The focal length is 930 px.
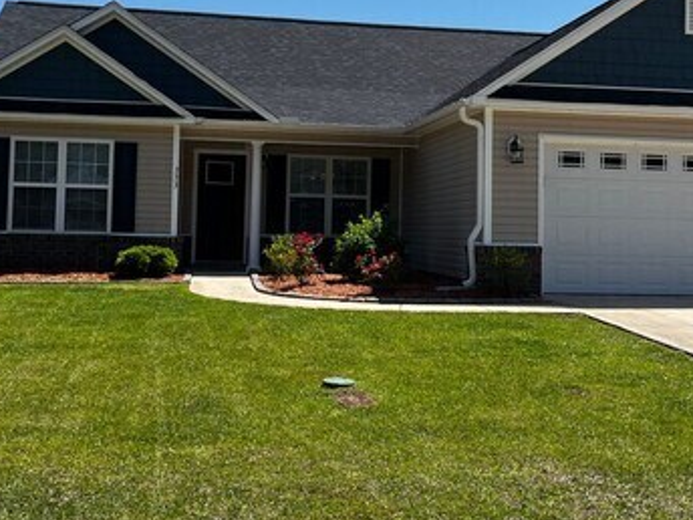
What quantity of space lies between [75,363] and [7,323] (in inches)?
101

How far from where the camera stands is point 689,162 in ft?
48.8

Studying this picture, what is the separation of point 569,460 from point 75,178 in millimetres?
13197

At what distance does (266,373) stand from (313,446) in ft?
7.19

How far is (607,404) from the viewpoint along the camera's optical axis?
6864mm

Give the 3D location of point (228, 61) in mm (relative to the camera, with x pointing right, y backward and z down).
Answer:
(-2658, -20910, -4488)

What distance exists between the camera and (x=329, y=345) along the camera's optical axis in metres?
9.18

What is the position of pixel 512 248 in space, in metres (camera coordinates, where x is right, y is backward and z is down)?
(2.54, -14.14, -0.17)

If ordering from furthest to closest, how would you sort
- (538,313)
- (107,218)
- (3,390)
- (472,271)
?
(107,218)
(472,271)
(538,313)
(3,390)

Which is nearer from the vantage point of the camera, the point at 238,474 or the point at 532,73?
the point at 238,474

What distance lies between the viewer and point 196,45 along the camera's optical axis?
21.4 meters

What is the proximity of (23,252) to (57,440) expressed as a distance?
11.6m

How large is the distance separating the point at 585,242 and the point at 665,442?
9207 millimetres

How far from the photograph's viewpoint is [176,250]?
17.1 meters

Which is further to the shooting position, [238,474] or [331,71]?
[331,71]

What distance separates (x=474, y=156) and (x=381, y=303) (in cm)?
350

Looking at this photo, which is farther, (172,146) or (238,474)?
(172,146)

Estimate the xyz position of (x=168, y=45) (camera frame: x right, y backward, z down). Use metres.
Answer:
(-3.44, -17.94, -4.15)

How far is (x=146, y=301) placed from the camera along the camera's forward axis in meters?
12.5

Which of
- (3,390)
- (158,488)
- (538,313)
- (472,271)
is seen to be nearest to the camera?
(158,488)

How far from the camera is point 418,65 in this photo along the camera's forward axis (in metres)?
21.7

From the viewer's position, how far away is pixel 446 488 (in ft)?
16.1

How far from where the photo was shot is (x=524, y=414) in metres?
6.52
